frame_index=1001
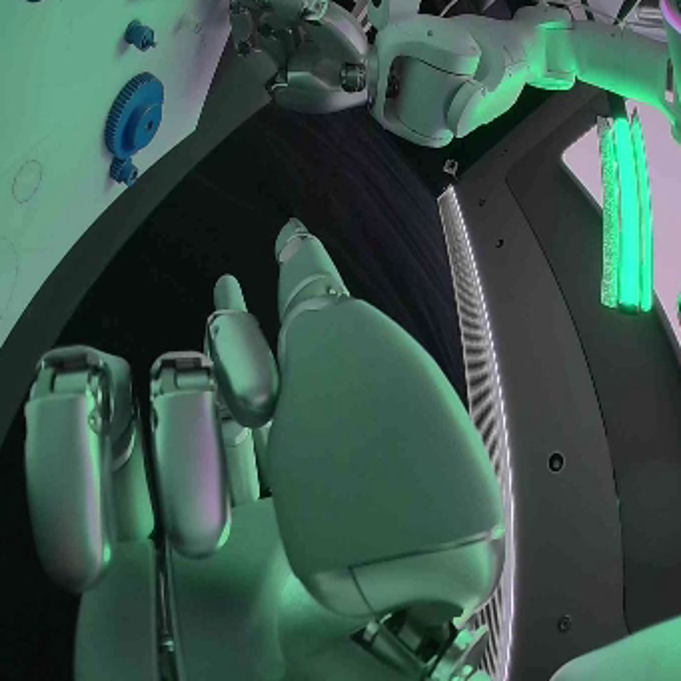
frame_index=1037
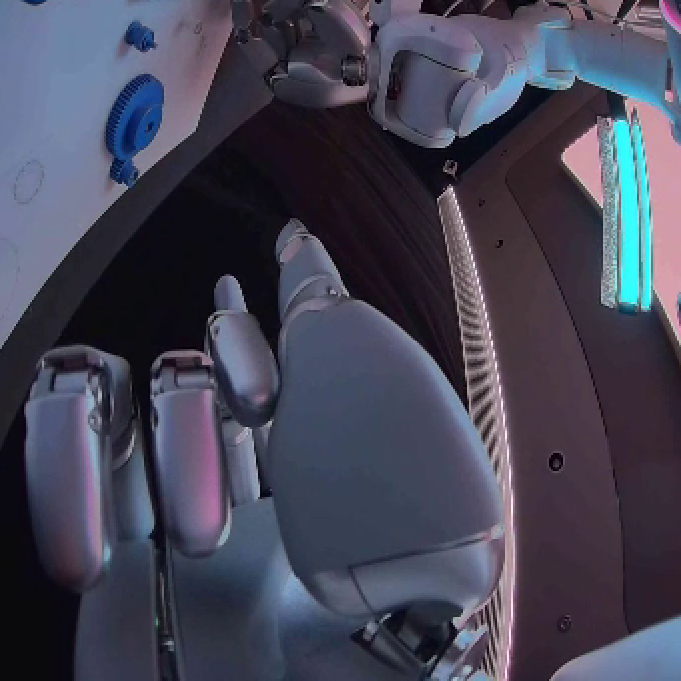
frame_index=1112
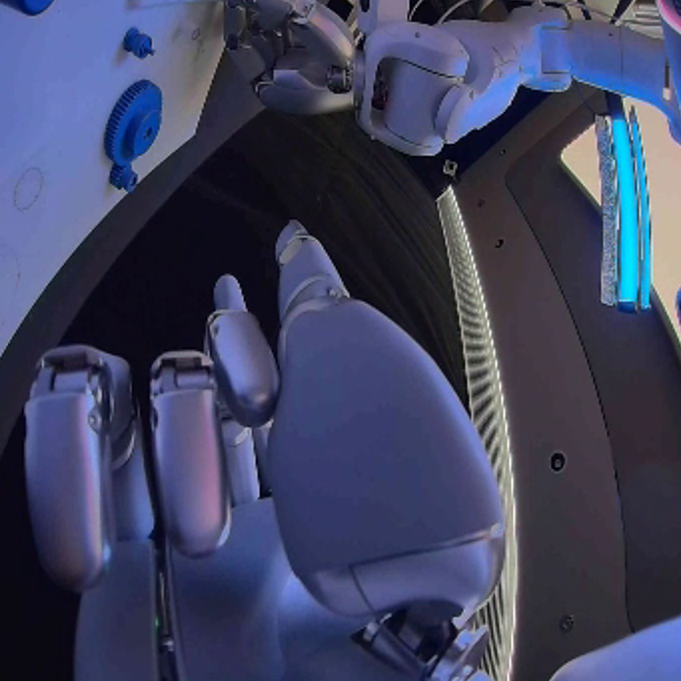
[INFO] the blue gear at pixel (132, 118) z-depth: 0.13 metres.
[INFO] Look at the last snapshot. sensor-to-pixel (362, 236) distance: 1.33 metres.
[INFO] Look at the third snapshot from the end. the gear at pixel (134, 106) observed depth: 0.13 metres.
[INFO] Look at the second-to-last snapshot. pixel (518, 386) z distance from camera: 1.40 metres.
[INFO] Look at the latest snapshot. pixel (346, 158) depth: 1.59 metres.
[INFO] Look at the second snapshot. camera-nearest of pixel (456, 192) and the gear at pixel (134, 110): The gear at pixel (134, 110).
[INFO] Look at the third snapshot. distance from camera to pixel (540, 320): 1.46 metres.
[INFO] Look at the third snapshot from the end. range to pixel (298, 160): 1.11 metres.
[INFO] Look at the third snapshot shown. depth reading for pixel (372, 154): 2.03 metres.
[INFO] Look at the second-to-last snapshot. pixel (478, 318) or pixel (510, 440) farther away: Pixel (478, 318).
